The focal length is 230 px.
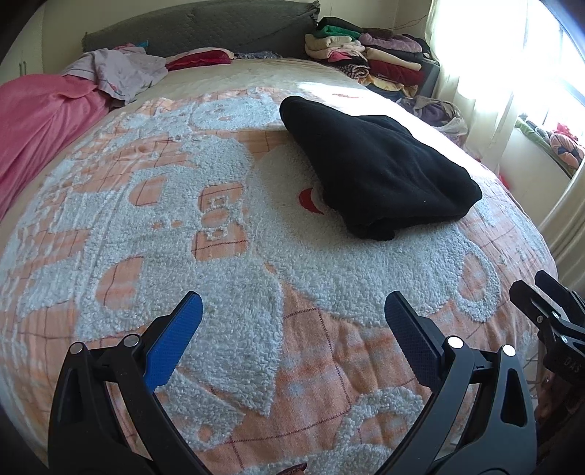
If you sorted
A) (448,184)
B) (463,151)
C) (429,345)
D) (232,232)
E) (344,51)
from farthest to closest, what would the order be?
(344,51) → (463,151) → (448,184) → (232,232) → (429,345)

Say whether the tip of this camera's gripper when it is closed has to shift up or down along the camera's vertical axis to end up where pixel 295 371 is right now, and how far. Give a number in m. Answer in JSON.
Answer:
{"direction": "down", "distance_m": 0.044}

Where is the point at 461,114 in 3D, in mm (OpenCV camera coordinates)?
(1270, -886, 1143)

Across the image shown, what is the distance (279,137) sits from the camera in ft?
1.040

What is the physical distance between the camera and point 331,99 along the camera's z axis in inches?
21.13

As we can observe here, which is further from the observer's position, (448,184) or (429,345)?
(448,184)

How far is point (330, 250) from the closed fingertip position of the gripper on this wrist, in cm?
5.4

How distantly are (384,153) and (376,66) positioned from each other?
1.635 m

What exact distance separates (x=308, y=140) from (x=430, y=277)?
18.7cm

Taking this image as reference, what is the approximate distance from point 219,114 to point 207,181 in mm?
239

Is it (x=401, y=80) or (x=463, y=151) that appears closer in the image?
(x=463, y=151)

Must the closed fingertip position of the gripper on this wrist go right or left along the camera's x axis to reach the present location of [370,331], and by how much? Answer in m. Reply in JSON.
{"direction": "right", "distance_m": 0.051}

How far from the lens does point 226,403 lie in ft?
0.311

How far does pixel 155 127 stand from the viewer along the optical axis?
34.0 centimetres

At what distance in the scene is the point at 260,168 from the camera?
9.97 inches

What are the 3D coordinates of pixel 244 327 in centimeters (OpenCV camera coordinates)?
(-2.9, 5.7, 12.6)

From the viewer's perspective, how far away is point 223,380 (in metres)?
0.103

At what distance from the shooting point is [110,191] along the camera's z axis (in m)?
0.208

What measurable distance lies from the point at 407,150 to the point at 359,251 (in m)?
0.129

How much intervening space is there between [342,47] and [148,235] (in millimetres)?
1731

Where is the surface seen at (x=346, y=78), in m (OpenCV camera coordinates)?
(0.265, -0.751, 0.885)

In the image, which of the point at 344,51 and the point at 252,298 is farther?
the point at 344,51

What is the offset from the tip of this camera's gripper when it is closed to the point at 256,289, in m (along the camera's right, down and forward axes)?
(-0.023, 0.003, 0.013)

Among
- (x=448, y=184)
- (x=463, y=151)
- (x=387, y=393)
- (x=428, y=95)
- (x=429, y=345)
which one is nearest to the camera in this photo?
(x=429, y=345)

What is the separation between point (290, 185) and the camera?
0.232 meters

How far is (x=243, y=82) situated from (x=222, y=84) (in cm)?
7.0

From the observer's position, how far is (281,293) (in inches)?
5.64
